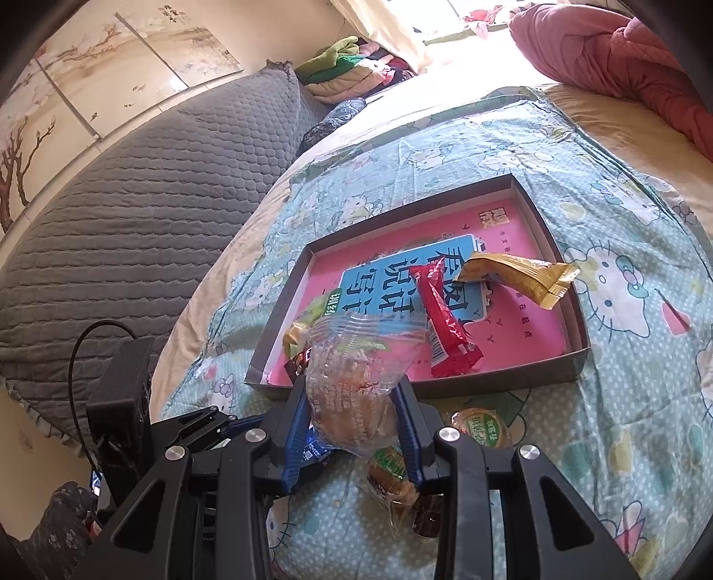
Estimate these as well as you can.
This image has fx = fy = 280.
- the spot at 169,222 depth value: 24.5 inches
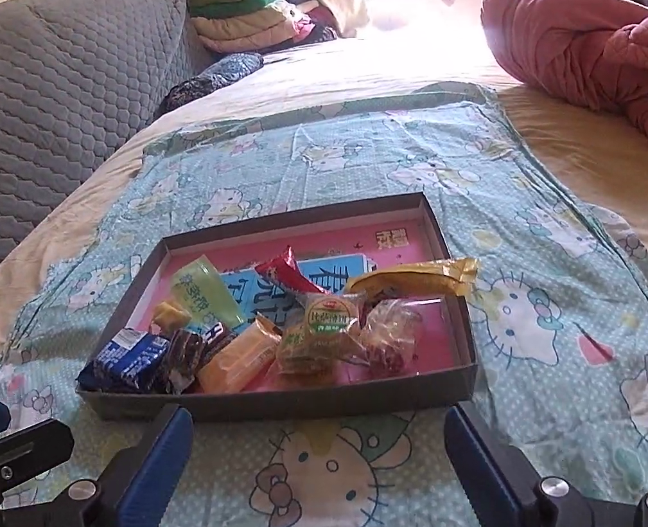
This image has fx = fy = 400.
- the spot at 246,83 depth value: 47.1 inches
